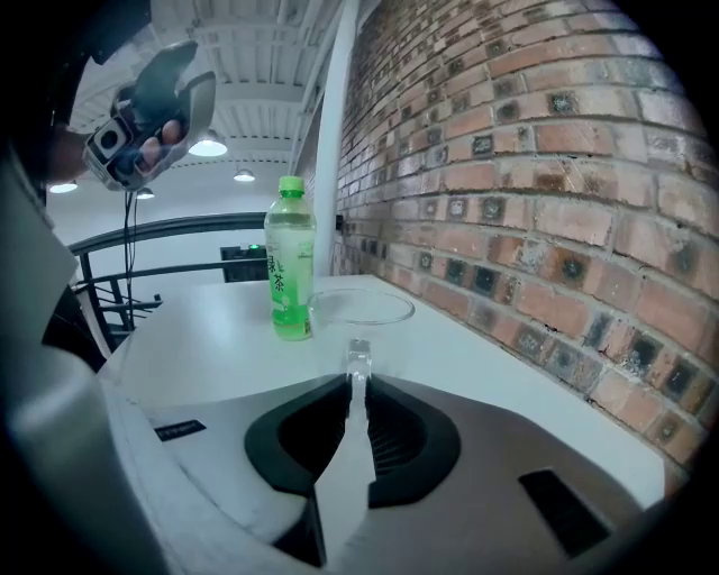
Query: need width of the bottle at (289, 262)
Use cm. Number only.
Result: 6
